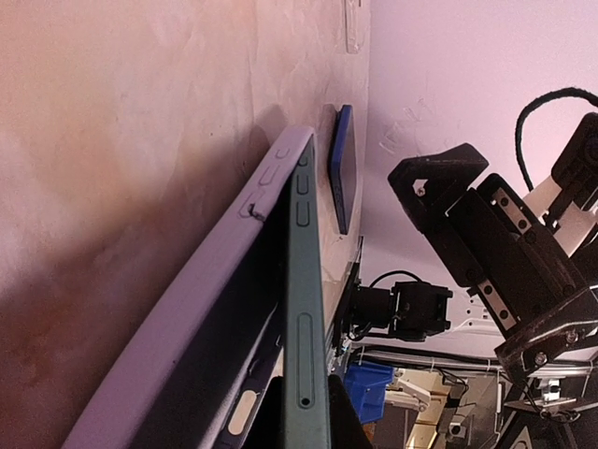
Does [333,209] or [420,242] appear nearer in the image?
[333,209]

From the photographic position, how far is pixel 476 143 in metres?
0.57

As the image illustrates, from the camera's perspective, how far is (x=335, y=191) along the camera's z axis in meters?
0.28

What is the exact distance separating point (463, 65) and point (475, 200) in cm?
49.6

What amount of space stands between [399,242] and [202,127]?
2.088 feet

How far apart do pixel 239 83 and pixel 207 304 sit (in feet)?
0.23

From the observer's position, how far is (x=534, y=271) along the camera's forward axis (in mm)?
159

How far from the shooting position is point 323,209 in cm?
25.5

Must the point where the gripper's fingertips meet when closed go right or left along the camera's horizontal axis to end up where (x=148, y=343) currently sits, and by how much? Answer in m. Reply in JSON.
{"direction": "left", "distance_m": 0.031}

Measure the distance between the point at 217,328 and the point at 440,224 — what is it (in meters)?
0.18

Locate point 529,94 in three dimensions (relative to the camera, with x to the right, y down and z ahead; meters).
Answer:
(0.458, -0.260, 0.514)

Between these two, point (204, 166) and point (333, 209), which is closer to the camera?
point (204, 166)

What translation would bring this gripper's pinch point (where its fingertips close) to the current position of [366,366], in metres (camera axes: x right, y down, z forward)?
(0.160, 0.290, 0.646)

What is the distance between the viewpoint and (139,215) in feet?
0.21

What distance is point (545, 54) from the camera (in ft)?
1.57

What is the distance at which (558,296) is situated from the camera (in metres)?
0.14

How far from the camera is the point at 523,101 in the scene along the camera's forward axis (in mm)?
521

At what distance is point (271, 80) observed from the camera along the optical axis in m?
0.13

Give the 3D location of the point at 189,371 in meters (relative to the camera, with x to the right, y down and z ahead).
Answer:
(-0.023, 0.031, 0.062)

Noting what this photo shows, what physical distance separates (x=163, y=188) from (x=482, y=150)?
653 mm

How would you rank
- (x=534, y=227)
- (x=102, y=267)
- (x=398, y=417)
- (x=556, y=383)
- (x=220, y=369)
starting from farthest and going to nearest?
(x=398, y=417) → (x=556, y=383) → (x=534, y=227) → (x=220, y=369) → (x=102, y=267)

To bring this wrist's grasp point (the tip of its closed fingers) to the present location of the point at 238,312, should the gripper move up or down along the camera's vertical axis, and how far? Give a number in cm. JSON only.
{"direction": "up", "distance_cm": 2.8}

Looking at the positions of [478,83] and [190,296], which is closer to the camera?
[190,296]

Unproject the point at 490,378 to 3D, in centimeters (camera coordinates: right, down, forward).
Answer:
(46.8, 37.7, 66.1)

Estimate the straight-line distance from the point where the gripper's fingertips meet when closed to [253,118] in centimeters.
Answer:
9.3

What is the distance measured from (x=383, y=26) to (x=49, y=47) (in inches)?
26.46

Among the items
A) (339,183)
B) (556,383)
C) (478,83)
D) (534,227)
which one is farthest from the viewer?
(556,383)
